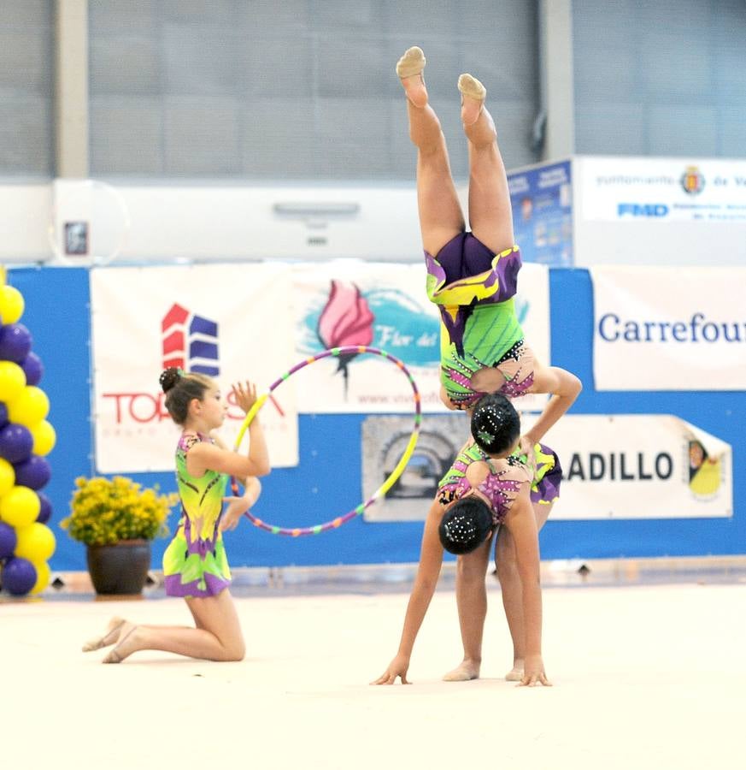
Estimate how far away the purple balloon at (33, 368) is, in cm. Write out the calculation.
Opposite edges: (29, 352), (39, 384)
Physical span ≈ 18.5 cm
Apparent span = √((39 - 29)² + (384 - 352)²) = 34 px
Focal length ≈ 2840 px
Distance = focal length · physical span / apparent span = 2840 · 18.5 / 34 = 1545.3 cm
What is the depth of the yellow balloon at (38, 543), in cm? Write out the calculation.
Opposite edges: (35, 522), (35, 564)
Physical span ≈ 22.5 cm
Apparent span = 564 - 522 = 42 px
Distance = focal length · physical span / apparent span = 2840 · 22.5 / 42 = 1521.4 cm
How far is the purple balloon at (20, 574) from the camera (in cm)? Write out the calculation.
Opposite edges: (17, 557), (17, 597)
Physical span ≈ 21.3 cm
Apparent span = 597 - 557 = 40 px
Distance = focal length · physical span / apparent span = 2840 · 21.3 / 40 = 1512.3 cm
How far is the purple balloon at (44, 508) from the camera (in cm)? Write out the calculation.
Opposite edges: (45, 495), (44, 524)
Physical span ≈ 15.6 cm
Apparent span = √((45 - 44)² + (524 - 495)²) = 29 px
Distance = focal length · physical span / apparent span = 2840 · 15.6 / 29 = 1527.7 cm
